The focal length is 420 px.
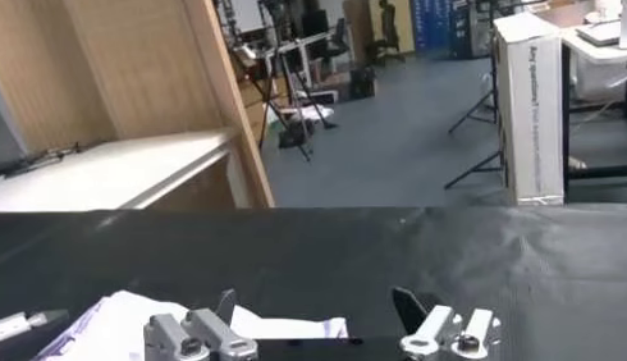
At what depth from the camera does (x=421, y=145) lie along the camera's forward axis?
123.99 inches

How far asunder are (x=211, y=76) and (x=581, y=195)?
174.9 centimetres

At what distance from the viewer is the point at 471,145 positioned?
2.930 metres

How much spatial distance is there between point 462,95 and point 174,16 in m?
3.322

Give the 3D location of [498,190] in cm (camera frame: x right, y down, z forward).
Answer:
(96.9, 5.3, 224.7)

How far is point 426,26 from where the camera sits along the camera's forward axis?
6.429 metres

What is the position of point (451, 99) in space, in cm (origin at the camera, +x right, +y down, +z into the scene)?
(131.5, -77.4, 413.0)

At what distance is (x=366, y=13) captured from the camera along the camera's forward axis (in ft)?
20.556

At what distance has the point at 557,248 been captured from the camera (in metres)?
0.412

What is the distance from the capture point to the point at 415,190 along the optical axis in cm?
248.8

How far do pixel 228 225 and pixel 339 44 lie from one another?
5654mm

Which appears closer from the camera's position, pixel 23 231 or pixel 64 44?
pixel 23 231

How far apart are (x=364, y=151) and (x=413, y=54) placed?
3817 millimetres

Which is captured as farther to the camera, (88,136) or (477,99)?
(477,99)

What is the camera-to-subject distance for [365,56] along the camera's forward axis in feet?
21.148

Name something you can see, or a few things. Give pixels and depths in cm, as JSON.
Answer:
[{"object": "T-shirt", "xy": [100, 355], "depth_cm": 36.4}]

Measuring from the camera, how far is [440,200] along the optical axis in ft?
7.536

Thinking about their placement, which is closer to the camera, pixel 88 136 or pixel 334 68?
pixel 88 136
